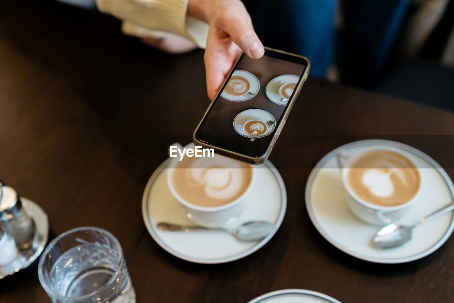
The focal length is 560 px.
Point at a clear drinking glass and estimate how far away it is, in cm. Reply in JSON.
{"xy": [86, 269], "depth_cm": 57.6}
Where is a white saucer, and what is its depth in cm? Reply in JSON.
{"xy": [211, 241], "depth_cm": 58.9}
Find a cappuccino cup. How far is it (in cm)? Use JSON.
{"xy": [210, 188], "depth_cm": 59.5}
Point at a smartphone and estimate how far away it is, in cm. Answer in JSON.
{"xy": [252, 105], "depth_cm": 56.4}
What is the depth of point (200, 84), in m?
0.742
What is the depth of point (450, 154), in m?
0.643
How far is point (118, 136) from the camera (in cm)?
69.9
